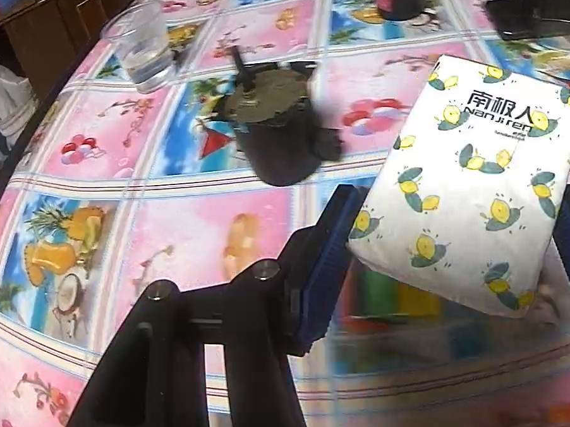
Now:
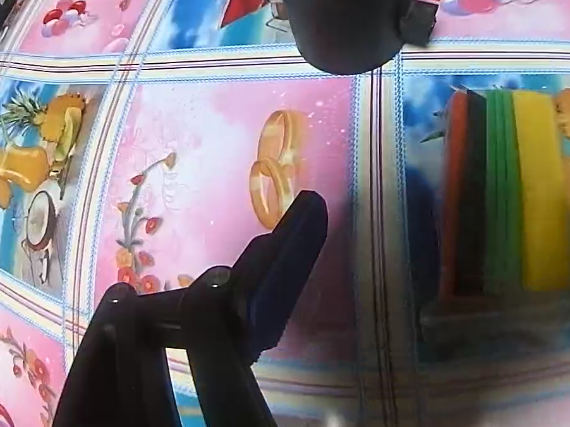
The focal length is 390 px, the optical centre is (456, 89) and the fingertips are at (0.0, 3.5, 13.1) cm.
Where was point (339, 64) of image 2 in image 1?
[278, 179]
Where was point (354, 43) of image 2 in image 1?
[284, 162]
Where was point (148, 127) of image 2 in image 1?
[152, 230]
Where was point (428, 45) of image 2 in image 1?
[341, 160]
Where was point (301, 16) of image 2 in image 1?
[248, 147]
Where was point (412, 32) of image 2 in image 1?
[325, 152]
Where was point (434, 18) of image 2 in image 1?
[339, 140]
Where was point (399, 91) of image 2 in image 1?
[321, 194]
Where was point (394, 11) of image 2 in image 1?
[307, 138]
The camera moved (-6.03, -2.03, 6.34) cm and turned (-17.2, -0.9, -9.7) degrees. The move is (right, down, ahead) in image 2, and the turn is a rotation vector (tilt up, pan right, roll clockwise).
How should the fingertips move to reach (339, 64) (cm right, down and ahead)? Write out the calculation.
In image 1: (278, 179)
Lens distortion: too large to triangulate
Depth ~ 17.3 cm
Right of the camera ~ -5.4 cm
Down from the camera ~ -1.1 cm
From the fingertips = (right, down, depth) - fingertips = (-5.4, -1.1, 17.3) - (0.0, 3.5, 13.1) = (-5.4, -4.6, 4.2) cm
Between the fingers? no
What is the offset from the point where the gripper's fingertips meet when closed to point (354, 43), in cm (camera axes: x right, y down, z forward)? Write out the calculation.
In image 1: (284, 162)
Lens distortion: too large to triangulate
Depth ~ 16.3 cm
Right of the camera ~ -4.4 cm
Down from the camera ~ -2.0 cm
From the fingertips = (right, down, depth) - fingertips = (-4.4, -2.0, 16.3) - (0.0, 3.5, 13.1) = (-4.4, -5.5, 3.2) cm
Between the fingers? no
